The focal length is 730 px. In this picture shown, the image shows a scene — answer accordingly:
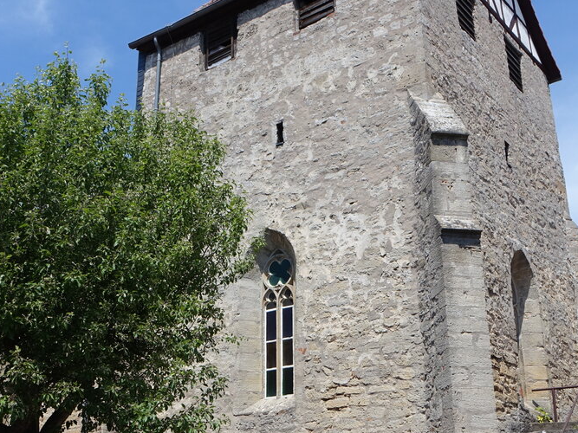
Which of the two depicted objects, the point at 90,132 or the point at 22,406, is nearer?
the point at 22,406

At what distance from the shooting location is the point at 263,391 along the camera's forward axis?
1309cm

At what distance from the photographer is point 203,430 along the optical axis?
9.45 meters

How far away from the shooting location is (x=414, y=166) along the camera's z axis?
474 inches

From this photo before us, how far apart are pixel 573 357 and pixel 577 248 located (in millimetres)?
2769

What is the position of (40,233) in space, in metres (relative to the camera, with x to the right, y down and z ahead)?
(-2.91, 0.20, 8.51)

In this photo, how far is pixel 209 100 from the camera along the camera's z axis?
1576 cm

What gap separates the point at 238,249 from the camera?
38.0ft

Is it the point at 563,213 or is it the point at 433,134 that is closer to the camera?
the point at 433,134

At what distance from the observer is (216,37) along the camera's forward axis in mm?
16456

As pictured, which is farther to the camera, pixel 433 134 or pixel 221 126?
pixel 221 126

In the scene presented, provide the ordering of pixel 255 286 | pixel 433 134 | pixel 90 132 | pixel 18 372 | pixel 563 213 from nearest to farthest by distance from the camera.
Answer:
1. pixel 18 372
2. pixel 90 132
3. pixel 433 134
4. pixel 255 286
5. pixel 563 213

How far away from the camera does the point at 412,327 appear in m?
11.2

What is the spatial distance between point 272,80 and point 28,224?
293 inches

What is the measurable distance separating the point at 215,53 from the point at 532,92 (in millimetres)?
7586

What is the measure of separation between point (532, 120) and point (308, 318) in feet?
25.9

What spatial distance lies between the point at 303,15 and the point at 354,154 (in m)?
3.74

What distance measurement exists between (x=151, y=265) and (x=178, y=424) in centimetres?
210

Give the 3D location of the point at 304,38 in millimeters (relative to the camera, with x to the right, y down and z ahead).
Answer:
(312, -3548, 14642)

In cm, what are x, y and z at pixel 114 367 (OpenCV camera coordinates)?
(-222, 193, 920)

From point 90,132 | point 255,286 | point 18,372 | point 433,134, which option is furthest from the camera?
point 255,286

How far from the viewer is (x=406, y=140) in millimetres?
12323

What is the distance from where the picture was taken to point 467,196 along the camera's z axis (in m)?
11.2
